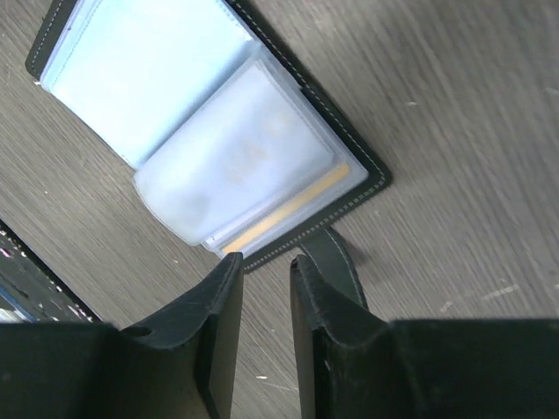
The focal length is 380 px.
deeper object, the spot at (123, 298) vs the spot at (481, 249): the spot at (123, 298)
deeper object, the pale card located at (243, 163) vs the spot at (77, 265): the spot at (77, 265)
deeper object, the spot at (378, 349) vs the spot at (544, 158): the spot at (544, 158)
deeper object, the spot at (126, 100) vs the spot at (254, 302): the spot at (254, 302)
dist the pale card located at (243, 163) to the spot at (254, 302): 10.1 centimeters
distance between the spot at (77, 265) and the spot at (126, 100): 14.6 centimeters
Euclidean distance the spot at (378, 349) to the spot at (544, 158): 15.0 centimeters
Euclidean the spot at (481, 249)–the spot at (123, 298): 23.0 centimeters
